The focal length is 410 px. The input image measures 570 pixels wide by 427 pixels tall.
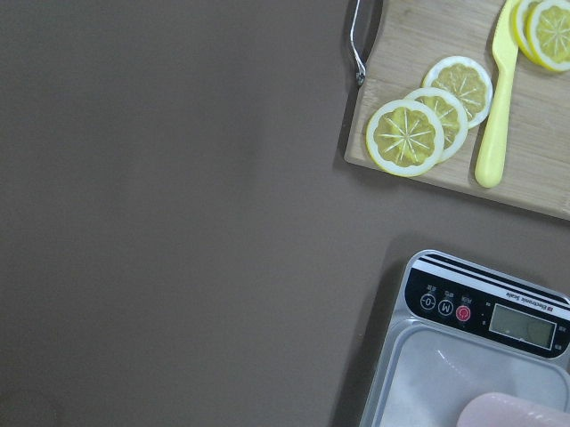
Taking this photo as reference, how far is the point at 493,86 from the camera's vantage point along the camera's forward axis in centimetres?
32.8

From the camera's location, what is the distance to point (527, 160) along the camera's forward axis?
330 millimetres

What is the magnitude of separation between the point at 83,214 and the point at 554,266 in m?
0.38

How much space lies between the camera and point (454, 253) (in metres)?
0.33

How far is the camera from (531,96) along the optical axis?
333 mm

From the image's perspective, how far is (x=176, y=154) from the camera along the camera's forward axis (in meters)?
0.31

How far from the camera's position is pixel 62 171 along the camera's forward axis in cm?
30.2

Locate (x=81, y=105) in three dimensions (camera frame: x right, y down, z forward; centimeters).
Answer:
(-15.1, -8.2, 30.6)

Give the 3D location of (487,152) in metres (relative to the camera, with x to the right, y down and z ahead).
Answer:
(0.155, -0.049, 0.317)

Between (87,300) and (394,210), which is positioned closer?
(87,300)

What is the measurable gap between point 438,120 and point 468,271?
4.58 inches

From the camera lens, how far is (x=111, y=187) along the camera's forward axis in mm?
305

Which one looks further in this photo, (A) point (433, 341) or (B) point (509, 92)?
(B) point (509, 92)

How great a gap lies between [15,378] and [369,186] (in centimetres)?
29.4

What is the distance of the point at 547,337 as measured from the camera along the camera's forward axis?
1.043 feet

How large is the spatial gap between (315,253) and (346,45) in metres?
0.17

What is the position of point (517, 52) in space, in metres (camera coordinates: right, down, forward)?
(0.184, -0.130, 0.327)

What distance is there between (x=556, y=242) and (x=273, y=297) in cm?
24.1

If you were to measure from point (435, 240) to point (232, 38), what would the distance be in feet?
0.74

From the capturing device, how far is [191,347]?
0.30m
